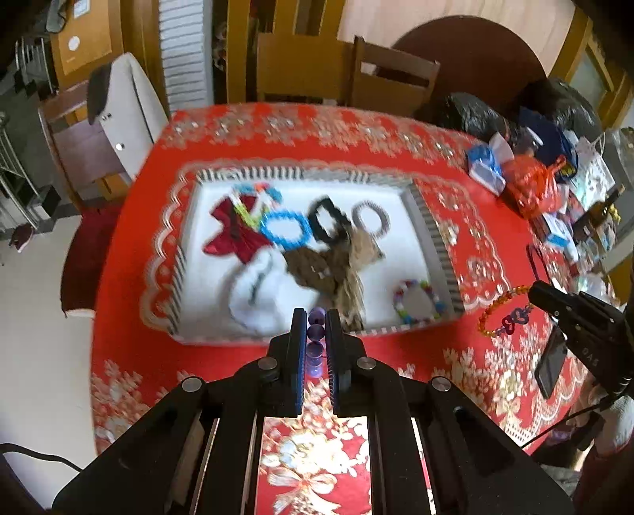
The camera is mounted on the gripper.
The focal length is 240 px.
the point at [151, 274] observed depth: 25.1 cm
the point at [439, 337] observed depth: 26.9 cm
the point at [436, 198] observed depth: 40.3 cm
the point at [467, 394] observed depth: 23.3 cm
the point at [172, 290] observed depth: 21.1 cm
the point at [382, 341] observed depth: 25.8 cm
